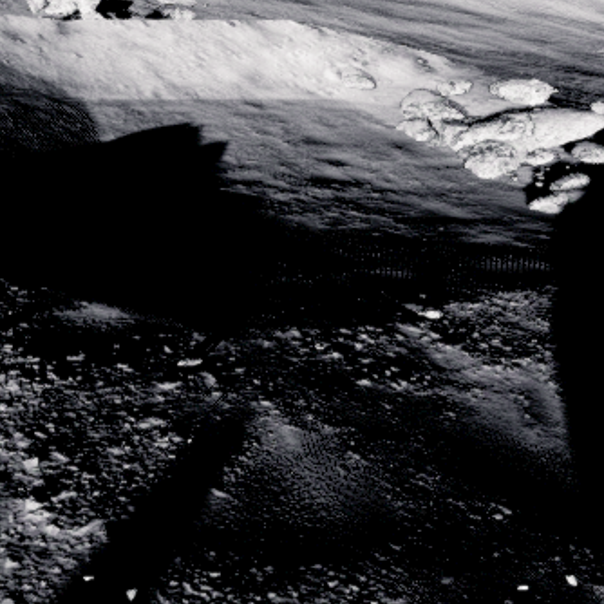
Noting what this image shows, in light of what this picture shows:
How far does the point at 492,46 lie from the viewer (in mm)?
55706

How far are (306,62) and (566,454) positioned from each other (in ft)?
45.8

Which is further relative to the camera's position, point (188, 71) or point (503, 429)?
point (188, 71)

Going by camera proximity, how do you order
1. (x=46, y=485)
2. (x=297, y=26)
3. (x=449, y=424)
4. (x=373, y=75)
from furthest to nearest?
(x=297, y=26), (x=373, y=75), (x=449, y=424), (x=46, y=485)

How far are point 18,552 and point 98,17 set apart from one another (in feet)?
50.6

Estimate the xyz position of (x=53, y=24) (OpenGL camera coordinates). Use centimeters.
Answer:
(-605, 688, -1439)

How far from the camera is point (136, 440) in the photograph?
11.6 feet

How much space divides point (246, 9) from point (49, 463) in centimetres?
5535

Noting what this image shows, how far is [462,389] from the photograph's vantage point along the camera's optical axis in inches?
166

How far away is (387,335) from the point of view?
4.69 meters

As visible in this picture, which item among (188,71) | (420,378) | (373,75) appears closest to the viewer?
(420,378)

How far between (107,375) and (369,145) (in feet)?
27.9

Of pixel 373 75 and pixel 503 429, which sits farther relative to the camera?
pixel 373 75

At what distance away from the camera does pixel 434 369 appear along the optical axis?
4380 millimetres

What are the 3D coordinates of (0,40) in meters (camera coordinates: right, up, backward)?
(-6.67, 5.90, -13.27)

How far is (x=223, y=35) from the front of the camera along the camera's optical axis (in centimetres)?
1547

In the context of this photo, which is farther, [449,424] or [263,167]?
[263,167]

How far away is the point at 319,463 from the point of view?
338 centimetres

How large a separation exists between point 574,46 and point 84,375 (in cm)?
7760

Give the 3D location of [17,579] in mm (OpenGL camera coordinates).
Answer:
(-1194, -1166, -2787)

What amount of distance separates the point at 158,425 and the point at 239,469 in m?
0.62

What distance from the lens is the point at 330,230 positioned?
7.44 meters

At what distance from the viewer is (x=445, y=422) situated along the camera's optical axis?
12.8 ft
